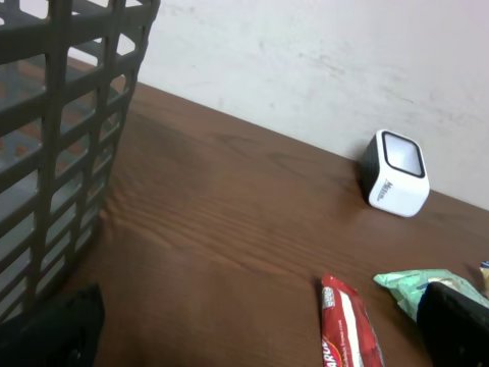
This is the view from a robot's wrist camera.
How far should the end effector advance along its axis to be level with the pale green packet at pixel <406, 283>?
205 mm from the fingertips.
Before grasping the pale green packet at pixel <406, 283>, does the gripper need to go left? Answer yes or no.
no
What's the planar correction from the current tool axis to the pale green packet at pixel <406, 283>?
The gripper should go 162 mm right and 184 mm down.
